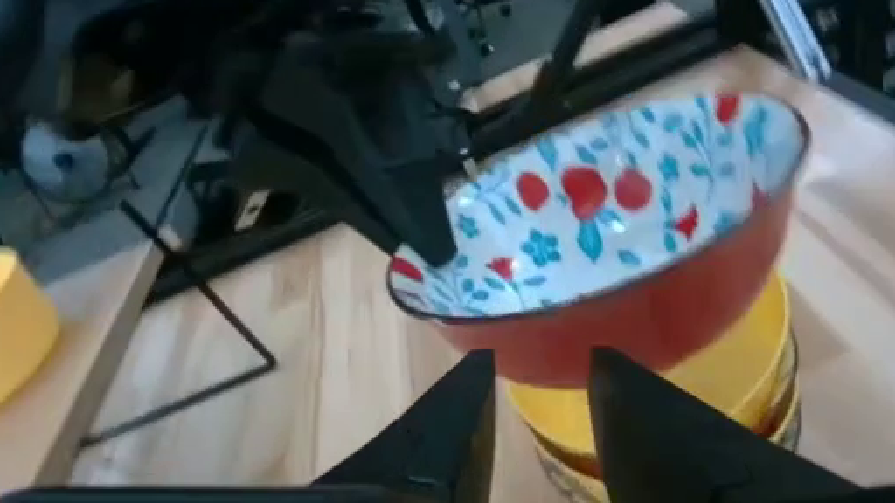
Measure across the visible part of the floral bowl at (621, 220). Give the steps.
Actual size ≈ 10.2 cm
Edges: (392, 296), (789, 206)
Size in pixels = √((789 - 392)² + (296 - 206)²) = 407 px
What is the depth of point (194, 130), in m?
0.20
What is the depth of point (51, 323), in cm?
32.0
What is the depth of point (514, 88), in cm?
68.5
